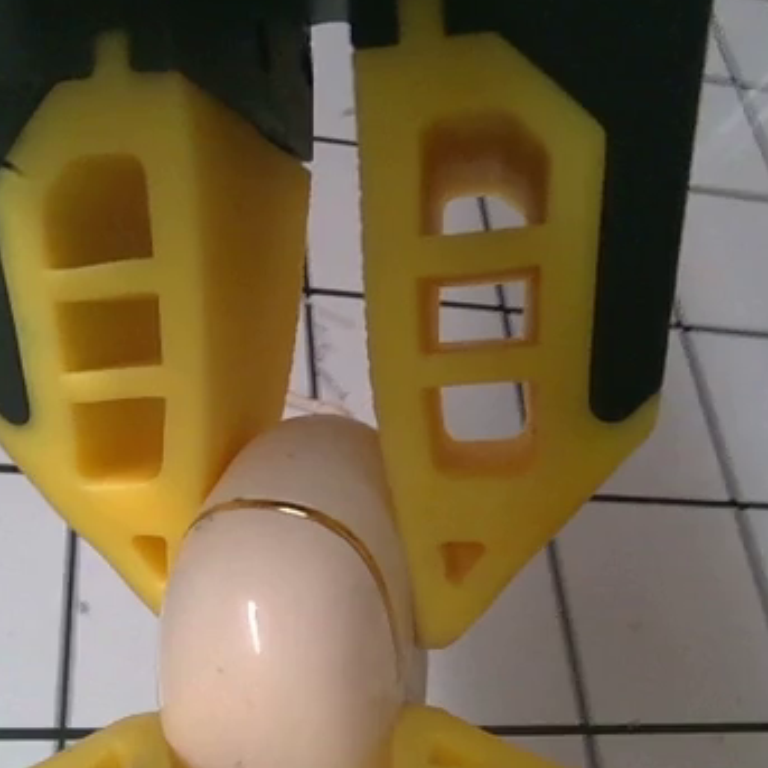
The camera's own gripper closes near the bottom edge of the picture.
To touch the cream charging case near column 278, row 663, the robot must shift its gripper 0.000 metres left, 0.020 metres up and 0.007 metres back.
